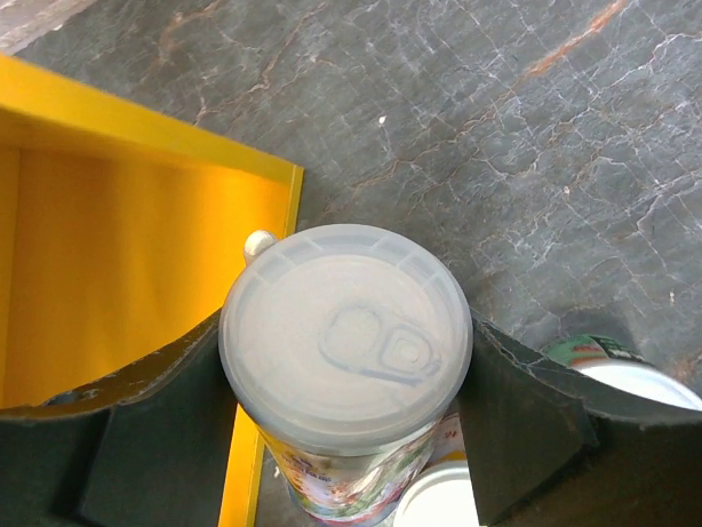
Prompt: Tell me the distance from the viewpoint to the spot at pixel <172, 122>. Report lengths in inches. Leave out the unit.
Response: 6.4

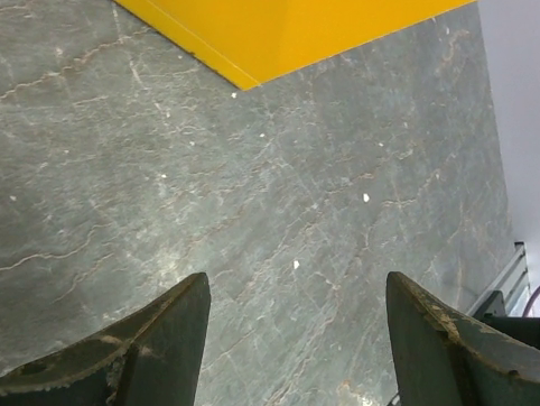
Prompt: Tell me the distance from the viewpoint to the spot at pixel <521, 153>. Report lengths in inches. Leave out the unit.
Response: 27.0

